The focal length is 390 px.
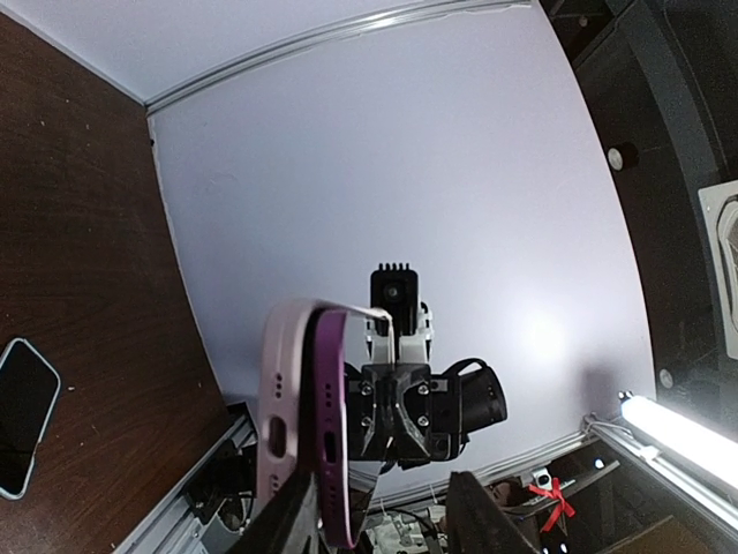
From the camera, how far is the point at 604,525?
3234 millimetres

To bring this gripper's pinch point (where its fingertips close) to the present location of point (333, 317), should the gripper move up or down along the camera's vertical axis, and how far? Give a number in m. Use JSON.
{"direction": "up", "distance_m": 0.045}

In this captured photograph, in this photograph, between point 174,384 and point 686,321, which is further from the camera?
point 686,321

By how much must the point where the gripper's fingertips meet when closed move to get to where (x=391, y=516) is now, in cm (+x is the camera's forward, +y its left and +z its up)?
(68.6, -2.6, -46.3)

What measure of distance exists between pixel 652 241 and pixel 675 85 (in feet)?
3.734

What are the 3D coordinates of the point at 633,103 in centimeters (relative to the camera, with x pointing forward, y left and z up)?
(207.1, -174.3, 126.9)

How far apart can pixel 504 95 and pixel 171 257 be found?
766 mm

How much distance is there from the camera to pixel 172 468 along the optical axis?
1.543 ft

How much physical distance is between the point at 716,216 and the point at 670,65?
2.938 feet

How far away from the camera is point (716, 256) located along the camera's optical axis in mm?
1527

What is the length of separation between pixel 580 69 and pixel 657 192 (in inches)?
46.91

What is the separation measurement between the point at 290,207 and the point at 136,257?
31.9 centimetres

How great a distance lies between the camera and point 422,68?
0.742 meters

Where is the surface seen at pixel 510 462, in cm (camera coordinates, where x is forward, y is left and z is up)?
(77.0, -28.9, -38.4)

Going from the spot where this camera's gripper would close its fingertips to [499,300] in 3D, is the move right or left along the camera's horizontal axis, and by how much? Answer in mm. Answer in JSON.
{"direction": "right", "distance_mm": 242}

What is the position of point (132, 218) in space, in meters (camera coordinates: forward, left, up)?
(0.569, 0.425, 0.120)

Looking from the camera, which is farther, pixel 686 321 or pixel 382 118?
pixel 686 321

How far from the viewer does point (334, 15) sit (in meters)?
0.689

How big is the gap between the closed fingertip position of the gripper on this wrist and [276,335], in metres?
0.050

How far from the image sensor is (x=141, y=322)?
1.718 ft

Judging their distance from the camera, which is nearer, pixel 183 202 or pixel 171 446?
pixel 171 446

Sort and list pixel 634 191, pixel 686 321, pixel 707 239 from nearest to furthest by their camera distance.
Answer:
pixel 707 239 → pixel 686 321 → pixel 634 191

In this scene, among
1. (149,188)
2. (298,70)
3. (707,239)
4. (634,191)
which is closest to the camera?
(149,188)

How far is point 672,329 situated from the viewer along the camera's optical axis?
2.236m

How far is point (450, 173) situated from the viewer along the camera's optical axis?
752mm

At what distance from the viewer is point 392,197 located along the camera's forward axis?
0.755 m

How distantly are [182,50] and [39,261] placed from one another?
1.691ft
